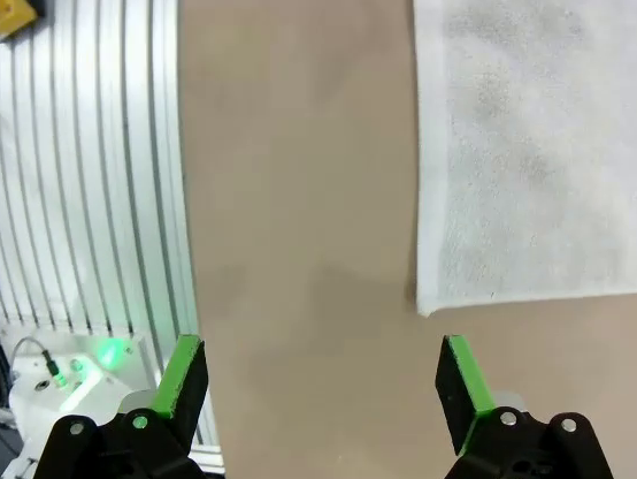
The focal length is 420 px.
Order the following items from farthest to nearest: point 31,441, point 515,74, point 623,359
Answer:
point 31,441, point 623,359, point 515,74

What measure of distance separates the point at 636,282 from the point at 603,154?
11.3 centimetres

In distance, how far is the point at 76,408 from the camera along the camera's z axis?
39.0 centimetres

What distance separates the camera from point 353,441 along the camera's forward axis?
1.025 feet

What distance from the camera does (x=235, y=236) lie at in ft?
0.845

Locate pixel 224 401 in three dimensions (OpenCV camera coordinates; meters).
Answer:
(-0.072, 0.126, 0.302)

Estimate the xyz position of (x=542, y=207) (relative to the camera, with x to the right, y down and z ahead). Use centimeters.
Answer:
(14.7, -2.0, 24.6)

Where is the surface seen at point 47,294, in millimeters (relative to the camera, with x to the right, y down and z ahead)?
(-337, 69, 440)

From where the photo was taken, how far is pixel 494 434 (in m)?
0.089

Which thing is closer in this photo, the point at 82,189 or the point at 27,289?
the point at 82,189

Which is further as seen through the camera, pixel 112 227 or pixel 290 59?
pixel 112 227

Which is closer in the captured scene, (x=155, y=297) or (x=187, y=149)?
(x=187, y=149)

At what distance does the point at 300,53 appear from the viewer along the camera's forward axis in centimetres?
22.1

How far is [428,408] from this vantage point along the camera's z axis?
0.300 meters

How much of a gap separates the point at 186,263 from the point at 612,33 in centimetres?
42.7

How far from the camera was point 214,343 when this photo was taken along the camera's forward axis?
0.933 feet

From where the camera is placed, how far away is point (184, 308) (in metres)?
0.434

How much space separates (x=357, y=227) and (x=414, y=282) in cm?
5.4

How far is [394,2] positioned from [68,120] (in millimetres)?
346

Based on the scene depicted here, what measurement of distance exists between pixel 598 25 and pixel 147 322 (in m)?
0.507

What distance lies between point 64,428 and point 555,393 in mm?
350

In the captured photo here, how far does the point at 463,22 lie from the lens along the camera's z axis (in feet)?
0.692

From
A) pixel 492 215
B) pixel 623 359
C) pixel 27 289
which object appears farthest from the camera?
pixel 27 289
